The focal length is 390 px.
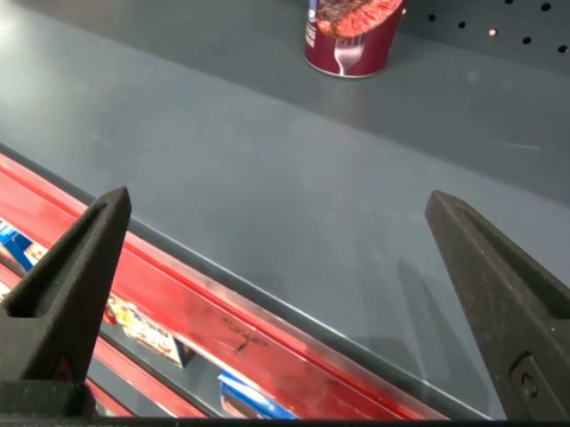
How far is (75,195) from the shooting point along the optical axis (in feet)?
0.724

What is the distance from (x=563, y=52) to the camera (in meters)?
0.362

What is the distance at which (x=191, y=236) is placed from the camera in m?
0.204

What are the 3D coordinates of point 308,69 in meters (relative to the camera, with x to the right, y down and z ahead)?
(0.019, -0.121, 0.328)

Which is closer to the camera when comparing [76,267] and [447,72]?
[76,267]

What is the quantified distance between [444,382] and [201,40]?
0.331 meters

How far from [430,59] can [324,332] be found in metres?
0.283

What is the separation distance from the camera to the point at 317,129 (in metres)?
0.274

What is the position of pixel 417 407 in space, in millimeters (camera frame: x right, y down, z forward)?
(51, 76, 155)

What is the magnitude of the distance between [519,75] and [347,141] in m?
0.187

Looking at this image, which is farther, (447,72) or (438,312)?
(447,72)

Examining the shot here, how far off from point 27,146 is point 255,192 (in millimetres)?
157

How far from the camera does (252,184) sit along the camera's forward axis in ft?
0.764

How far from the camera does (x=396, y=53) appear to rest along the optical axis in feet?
1.171

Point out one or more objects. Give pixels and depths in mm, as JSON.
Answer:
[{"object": "shelf", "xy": [232, 131], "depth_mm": 266}]

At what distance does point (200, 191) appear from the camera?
0.226 meters

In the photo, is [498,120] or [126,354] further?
[126,354]

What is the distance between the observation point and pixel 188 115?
0.901 ft
